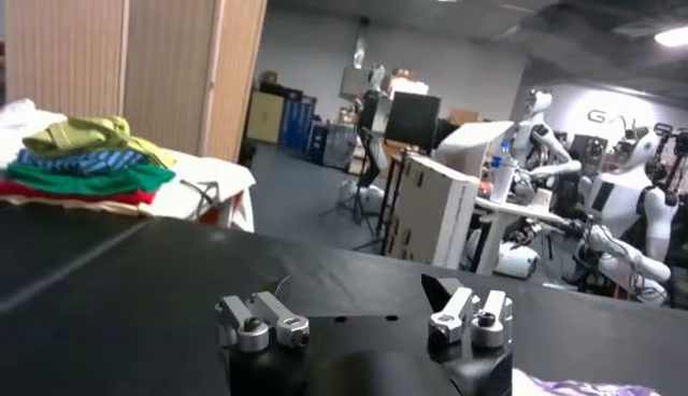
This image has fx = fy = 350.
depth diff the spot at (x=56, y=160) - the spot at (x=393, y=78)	-6.14 m
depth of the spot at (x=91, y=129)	0.66 m
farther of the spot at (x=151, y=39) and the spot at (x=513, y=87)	the spot at (x=513, y=87)
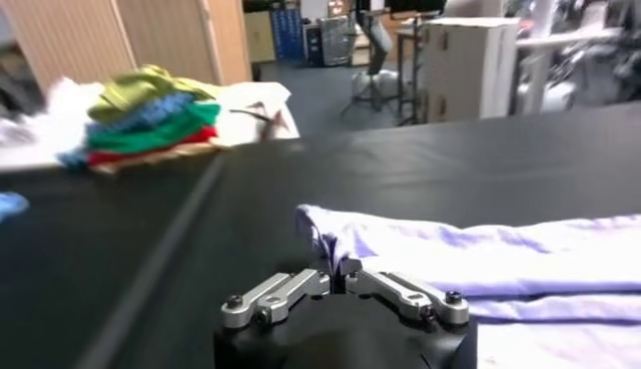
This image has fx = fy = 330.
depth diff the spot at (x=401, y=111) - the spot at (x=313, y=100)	-0.79 m
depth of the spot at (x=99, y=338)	0.25 m
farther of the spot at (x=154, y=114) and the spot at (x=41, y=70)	the spot at (x=41, y=70)
